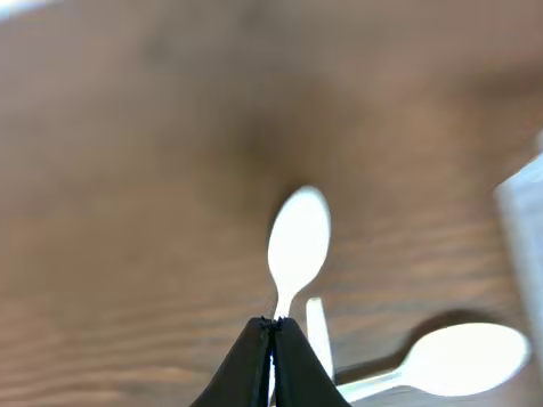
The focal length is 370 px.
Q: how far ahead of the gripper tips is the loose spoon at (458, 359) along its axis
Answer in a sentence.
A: The axial distance from the jaws to the loose spoon at (458, 359) is 8.7 centimetres.
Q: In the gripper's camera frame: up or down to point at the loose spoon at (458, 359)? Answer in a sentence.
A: In image space, the end effector points at the loose spoon at (458, 359) after moving down.
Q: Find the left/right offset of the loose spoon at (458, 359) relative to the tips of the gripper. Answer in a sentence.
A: The left-right offset of the loose spoon at (458, 359) with respect to the end effector is 11.6 centimetres to the right.
